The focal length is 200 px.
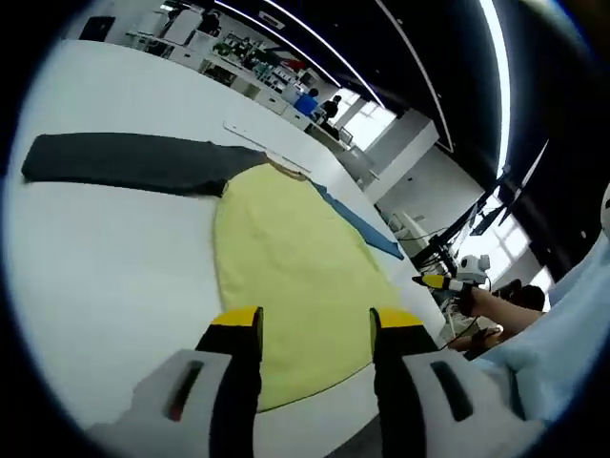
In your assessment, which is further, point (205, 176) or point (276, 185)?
point (276, 185)

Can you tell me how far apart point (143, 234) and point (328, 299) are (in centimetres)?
22.1

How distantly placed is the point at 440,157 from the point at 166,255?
567.2 centimetres

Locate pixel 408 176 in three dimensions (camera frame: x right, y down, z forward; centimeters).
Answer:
(247.4, -126.6, 481.3)

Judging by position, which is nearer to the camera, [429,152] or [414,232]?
[414,232]

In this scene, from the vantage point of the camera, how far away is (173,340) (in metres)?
0.095

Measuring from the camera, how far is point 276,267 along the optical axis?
0.221 m

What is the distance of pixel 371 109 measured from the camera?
208.80 inches

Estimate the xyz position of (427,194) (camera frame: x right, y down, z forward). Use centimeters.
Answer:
(281.1, -74.3, 442.7)

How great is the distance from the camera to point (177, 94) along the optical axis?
33.8 centimetres

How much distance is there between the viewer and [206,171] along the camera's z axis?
24.1cm

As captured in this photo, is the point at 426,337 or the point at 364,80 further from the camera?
the point at 364,80

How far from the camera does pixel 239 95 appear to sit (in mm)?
754

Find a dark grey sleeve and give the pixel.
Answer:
[124, 162]

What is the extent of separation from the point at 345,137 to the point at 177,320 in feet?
15.076

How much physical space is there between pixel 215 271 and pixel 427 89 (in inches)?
167.17

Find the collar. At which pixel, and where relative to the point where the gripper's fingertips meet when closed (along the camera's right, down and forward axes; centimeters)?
[280, 168], offset (-7.2, -17.1, 29.8)

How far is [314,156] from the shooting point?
786 millimetres

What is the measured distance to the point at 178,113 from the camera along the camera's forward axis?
292 mm

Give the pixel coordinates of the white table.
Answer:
(95, 259)

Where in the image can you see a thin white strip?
(257, 138)
